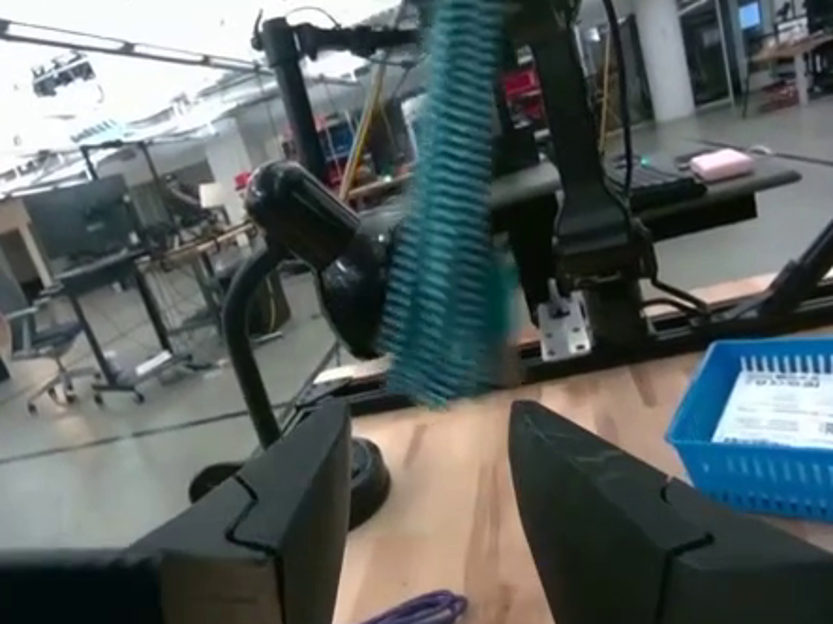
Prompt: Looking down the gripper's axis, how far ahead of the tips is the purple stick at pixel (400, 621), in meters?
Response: 0.188 m

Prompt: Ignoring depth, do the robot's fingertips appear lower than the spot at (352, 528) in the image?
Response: no

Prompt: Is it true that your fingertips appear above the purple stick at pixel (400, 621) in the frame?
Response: yes

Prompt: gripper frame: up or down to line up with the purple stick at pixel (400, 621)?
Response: down

